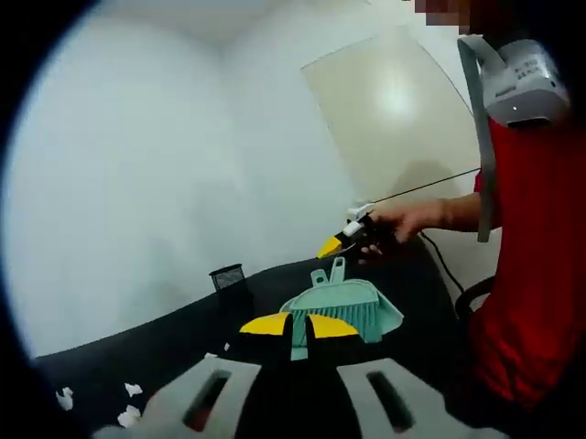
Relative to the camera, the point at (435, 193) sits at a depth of 57 cm.
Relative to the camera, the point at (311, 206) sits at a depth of 80 cm.
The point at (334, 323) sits 9 cm from the camera.
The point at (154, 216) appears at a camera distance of 52 cm.
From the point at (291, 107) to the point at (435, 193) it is 71 cm.
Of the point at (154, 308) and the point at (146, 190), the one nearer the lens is the point at (154, 308).
